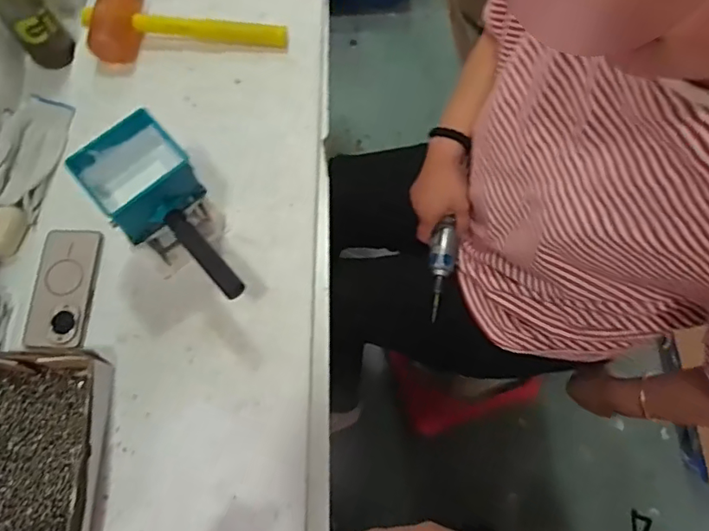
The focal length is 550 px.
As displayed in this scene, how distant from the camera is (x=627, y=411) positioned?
2.464 feet

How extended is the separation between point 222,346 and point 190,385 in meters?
0.063

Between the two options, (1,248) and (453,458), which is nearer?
(1,248)

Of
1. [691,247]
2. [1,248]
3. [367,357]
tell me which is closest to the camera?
[691,247]

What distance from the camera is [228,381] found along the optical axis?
0.702 metres

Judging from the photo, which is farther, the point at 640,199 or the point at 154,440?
the point at 154,440

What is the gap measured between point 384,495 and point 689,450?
0.812 metres

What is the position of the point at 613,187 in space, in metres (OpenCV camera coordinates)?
(0.243, -0.073, 0.517)

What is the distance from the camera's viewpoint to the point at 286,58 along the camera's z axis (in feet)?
2.855

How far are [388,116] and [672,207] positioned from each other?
1.580 metres

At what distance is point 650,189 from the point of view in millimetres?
484

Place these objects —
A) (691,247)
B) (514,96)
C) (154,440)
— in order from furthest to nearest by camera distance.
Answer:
(154,440), (514,96), (691,247)

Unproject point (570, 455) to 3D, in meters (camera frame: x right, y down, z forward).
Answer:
(0.587, 0.517, 1.488)

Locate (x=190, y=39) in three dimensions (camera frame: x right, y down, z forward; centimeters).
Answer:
(-26.3, -36.2, 88.0)

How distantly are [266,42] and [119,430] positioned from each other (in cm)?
61.6

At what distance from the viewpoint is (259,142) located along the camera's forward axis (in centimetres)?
81.8

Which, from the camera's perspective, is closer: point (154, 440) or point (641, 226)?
point (641, 226)

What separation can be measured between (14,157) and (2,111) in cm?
8.5

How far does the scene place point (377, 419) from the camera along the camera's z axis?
1.496 m

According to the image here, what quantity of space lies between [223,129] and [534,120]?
466 mm

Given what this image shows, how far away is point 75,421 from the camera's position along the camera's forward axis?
64.6 cm

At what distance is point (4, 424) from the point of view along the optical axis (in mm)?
646

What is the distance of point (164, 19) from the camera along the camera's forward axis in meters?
0.869
